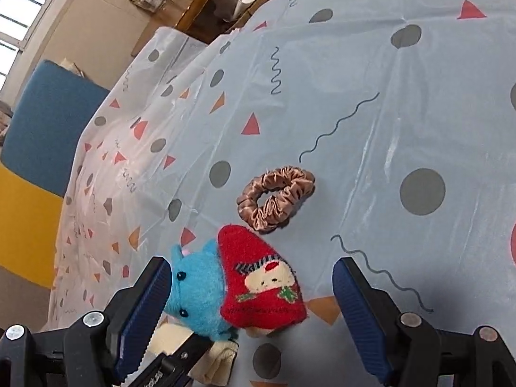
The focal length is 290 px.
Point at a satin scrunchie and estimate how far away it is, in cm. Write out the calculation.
Pixel: (274, 200)
Endpoints: (248, 225), (298, 167)
Apparent span = √((298 − 248)² + (225 − 167)²) = 77 px
Real span ≈ 6.5 cm
Distance = focal length × real span ÷ apparent span = 290 × 6.5 ÷ 77 = 24.5 cm
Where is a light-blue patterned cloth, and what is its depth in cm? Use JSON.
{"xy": [447, 89], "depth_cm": 16.2}
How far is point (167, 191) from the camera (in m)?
0.394
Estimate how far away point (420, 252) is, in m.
0.149
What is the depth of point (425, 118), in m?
0.171
